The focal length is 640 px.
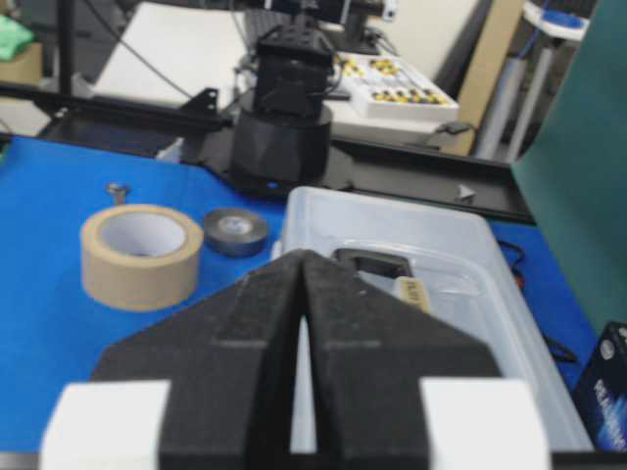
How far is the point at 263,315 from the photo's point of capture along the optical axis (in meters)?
0.104

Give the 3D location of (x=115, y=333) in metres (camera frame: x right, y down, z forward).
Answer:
(-0.161, 0.074, 0.528)

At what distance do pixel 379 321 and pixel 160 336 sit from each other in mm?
33

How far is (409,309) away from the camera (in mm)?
105

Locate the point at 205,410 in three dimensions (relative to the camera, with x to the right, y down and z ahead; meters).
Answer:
(-0.013, 0.020, 0.077)

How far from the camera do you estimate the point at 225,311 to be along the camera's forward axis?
0.105 metres

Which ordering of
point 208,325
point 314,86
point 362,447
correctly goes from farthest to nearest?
point 314,86
point 208,325
point 362,447

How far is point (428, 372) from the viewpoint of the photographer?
3.17 inches

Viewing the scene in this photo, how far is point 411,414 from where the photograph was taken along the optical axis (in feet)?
0.250

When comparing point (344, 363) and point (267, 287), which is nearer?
point (344, 363)

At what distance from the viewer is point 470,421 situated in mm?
74

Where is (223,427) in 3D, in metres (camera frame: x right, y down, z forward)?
(-0.010, 0.021, 0.074)

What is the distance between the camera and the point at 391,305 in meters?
0.107

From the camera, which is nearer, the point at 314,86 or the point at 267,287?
the point at 267,287

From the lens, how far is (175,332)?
0.094 m

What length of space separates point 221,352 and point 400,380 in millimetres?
24

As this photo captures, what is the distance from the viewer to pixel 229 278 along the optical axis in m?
0.624

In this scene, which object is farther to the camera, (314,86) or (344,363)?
(314,86)

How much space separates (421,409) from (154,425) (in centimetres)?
3.2

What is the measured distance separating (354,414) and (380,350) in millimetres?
14

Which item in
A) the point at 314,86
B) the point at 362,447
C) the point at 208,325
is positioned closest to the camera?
the point at 362,447
